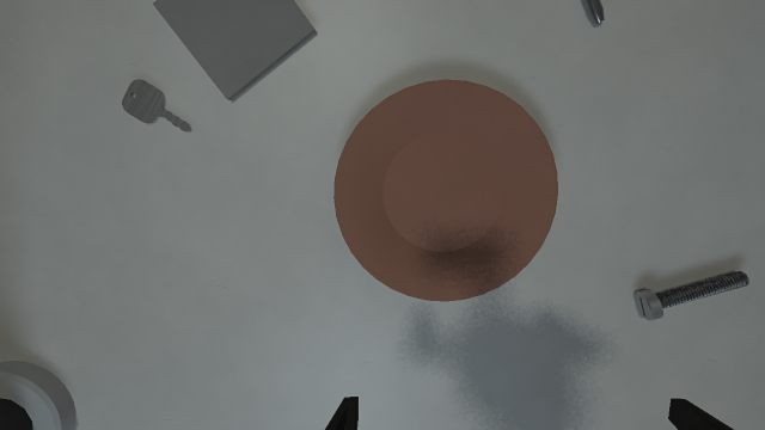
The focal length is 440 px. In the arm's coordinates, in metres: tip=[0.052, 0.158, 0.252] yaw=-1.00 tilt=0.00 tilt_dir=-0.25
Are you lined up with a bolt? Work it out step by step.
Bolt: at (687, 293)
Going straight down, the gripper lands at: (432, 227)
Offset right in the image: about 0.189 m
Offset up in the image: about -0.048 m
Image right, in the arm's axes = (cos(yaw), sin(yaw)) = (cos(-1.00), sin(-1.00)) = (0.540, -0.841)
Image up, in the arm's axes = (-sin(yaw), cos(yaw)) = (0.841, 0.540)
Move = offset right * image right + offset up * image up = 0.189 * (0.540, -0.841) + (-0.048) * (0.841, 0.540) = (0.062, -0.185) m
Target = tip + move = (0.052, 0.158) + (0.062, -0.185) = (0.114, -0.027) m
Length of the move = sqrt(0.062^2 + (-0.185)^2) = 0.195 m
Lined up (within 0.02 m)? 0.195 >= 0.02, so no
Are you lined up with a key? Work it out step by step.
Key: at (150, 104)
Going straight down, the gripper lands at: (432, 227)
Offset right in the image: about -0.207 m
Offset up in the image: about 0.092 m
Image right, in the arm's axes = (cos(yaw), sin(yaw)) = (cos(-1.00), sin(-1.00)) = (0.540, -0.841)
Image up, in the arm's axes = (-sin(yaw), cos(yaw)) = (0.841, 0.540)
Move = offset right * image right + offset up * image up = -0.207 * (0.540, -0.841) + 0.092 * (0.841, 0.540) = (-0.034, 0.224) m
Target = tip + move = (0.052, 0.158) + (-0.034, 0.224) = (0.018, 0.382) m
Length of the move = sqrt((-0.034)^2 + 0.224^2) = 0.227 m
Lined up (within 0.02 m)? 0.227 >= 0.02, so no
